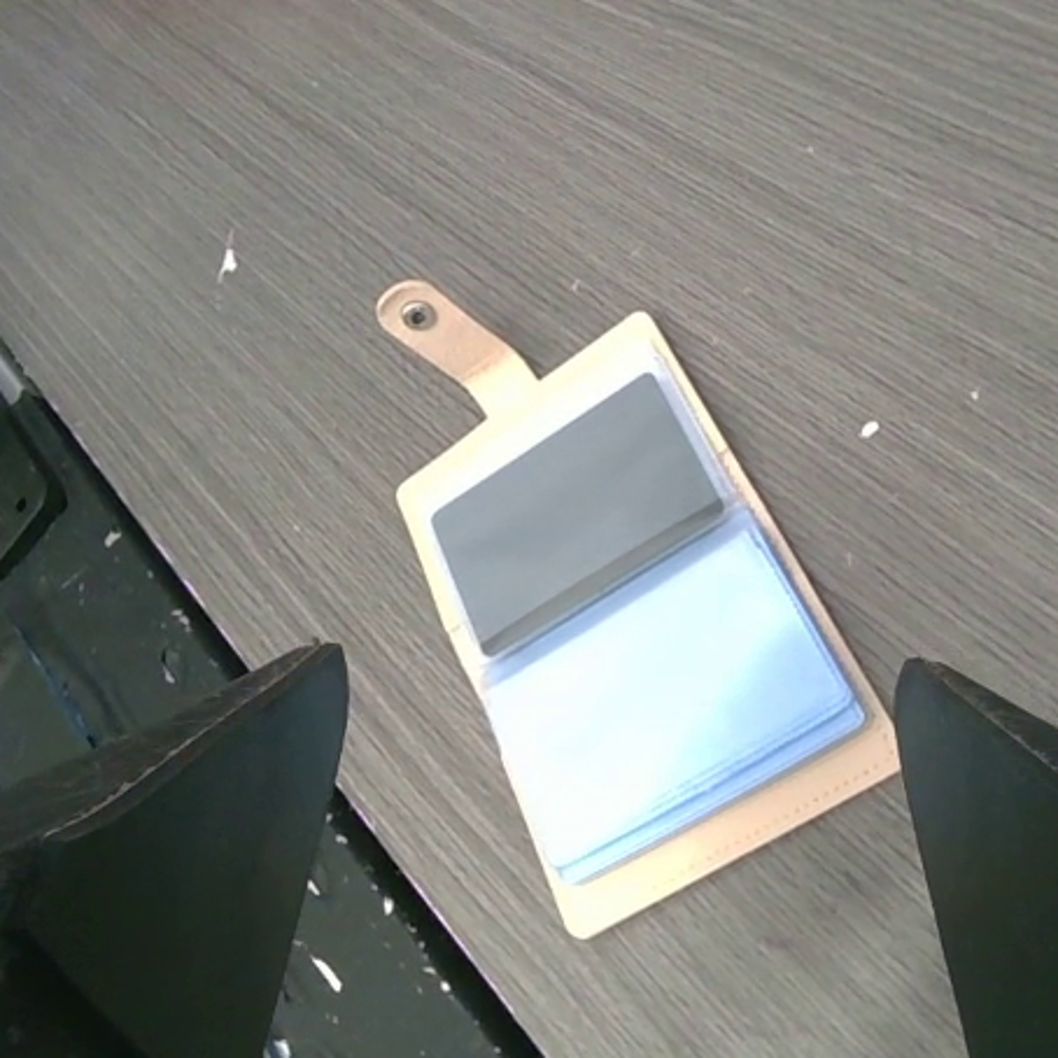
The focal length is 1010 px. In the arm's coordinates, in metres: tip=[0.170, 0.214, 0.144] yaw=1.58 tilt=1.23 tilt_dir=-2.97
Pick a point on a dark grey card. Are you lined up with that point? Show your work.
Dark grey card: at (579, 513)
Spot straight below the gripper: (821, 768)
Offset right in the image ≈ -0.066 m
Offset up in the image ≈ 0.077 m
Image right, in the arm's axes = (cos(yaw), sin(yaw)) = (cos(1.58), sin(1.58)) = (-0.009, 1.000)
Image up, in the arm's axes = (-sin(yaw), cos(yaw)) = (-1.000, -0.009)
Move = offset right * image right + offset up * image up = -0.066 * (-0.009, 1.000) + 0.077 * (-1.000, -0.009) = (-0.076, -0.067) m
New position = tip + move = (0.170, 0.214) + (-0.076, -0.067) = (0.094, 0.147) m
Distance to move = sqrt((-0.076)^2 + (-0.067)^2) = 0.101 m
Lined up (within 0.02 m)? 0.101 >= 0.02, so no
